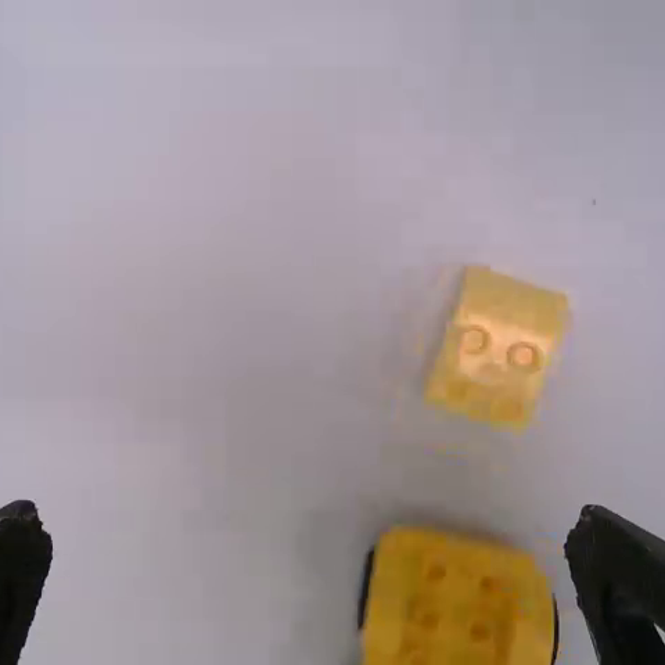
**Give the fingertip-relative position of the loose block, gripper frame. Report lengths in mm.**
Right by 54 mm, then up by 4 mm, then forward by 64 mm.

